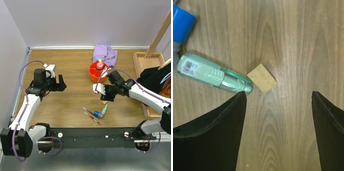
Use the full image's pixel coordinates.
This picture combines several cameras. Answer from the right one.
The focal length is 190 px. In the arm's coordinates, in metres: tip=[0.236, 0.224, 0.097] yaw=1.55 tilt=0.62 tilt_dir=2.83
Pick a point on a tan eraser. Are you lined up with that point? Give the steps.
Tan eraser: at (261, 78)
Where the gripper would land if lowered vertically: (267, 70)
Gap right in the image ≈ -0.008 m
Gap up in the image ≈ -0.009 m
Image right, in the arm's axes = (cos(yaw), sin(yaw)) = (cos(1.55), sin(1.55)) = (0.021, 1.000)
Image up, in the arm's axes = (-sin(yaw), cos(yaw)) = (-1.000, 0.021)
Move = gap right * image right + gap up * image up = -0.008 * (0.021, 1.000) + (-0.009) * (-1.000, 0.021) = (0.009, -0.008) m
New position = tip + move = (0.236, 0.224) + (0.009, -0.008) = (0.245, 0.216) m
Length of the move = sqrt(0.009^2 + (-0.008)^2) = 0.012 m
Lined up (within 0.02 m)? 0.012 < 0.02, so yes
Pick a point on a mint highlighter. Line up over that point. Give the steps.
Mint highlighter: at (213, 72)
Where the gripper would land if lowered vertically: (267, 70)
Gap right in the image ≈ -0.061 m
Gap up in the image ≈ 0.002 m
Image right, in the arm's axes = (cos(yaw), sin(yaw)) = (cos(1.55), sin(1.55)) = (0.021, 1.000)
Image up, in the arm's axes = (-sin(yaw), cos(yaw)) = (-1.000, 0.021)
Move = gap right * image right + gap up * image up = -0.061 * (0.021, 1.000) + 0.002 * (-1.000, 0.021) = (-0.003, -0.061) m
New position = tip + move = (0.236, 0.224) + (-0.003, -0.061) = (0.233, 0.163) m
Length of the move = sqrt((-0.003)^2 + (-0.061)^2) = 0.061 m
Lined up before moving (within 0.02 m)? 0.061 >= 0.02, so no
